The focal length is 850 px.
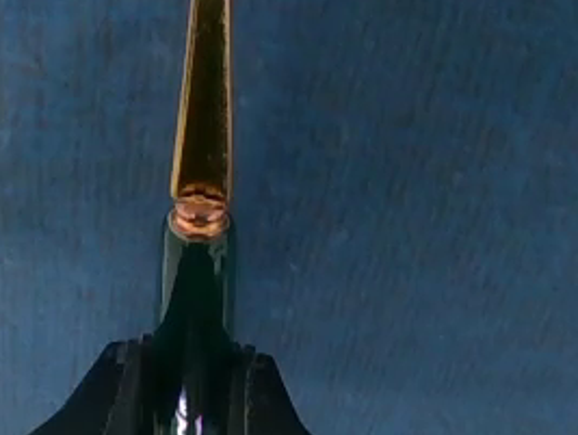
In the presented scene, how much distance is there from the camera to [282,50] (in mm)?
131

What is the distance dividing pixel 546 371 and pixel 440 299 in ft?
0.100

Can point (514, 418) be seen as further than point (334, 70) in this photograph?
Yes

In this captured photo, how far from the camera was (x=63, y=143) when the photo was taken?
5.57 inches

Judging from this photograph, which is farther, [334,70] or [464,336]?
[464,336]

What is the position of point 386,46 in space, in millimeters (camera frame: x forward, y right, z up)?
(131, 14, 25)

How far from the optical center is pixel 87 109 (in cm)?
13.8

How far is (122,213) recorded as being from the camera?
0.150 meters

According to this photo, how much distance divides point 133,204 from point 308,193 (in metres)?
0.031

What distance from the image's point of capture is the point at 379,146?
0.465ft

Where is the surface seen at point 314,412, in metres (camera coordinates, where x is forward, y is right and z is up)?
(0.185, 0.006, -0.043)

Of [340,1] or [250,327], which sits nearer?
[340,1]

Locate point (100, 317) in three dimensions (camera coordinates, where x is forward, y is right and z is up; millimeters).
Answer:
(166, -38, -20)

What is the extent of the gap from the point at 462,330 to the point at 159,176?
2.65 inches

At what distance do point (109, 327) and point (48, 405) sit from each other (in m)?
0.031

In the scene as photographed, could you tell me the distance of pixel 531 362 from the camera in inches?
6.84

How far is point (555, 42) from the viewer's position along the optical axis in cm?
13.0

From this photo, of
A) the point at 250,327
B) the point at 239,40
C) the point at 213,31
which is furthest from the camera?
the point at 250,327

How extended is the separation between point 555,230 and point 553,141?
0.061 ft

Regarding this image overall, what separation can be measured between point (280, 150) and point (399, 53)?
0.082 feet

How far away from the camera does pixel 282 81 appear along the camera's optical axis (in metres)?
0.134

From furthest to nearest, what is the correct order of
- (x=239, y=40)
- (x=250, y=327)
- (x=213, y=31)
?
(x=250, y=327) > (x=239, y=40) > (x=213, y=31)

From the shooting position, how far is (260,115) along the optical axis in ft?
0.454
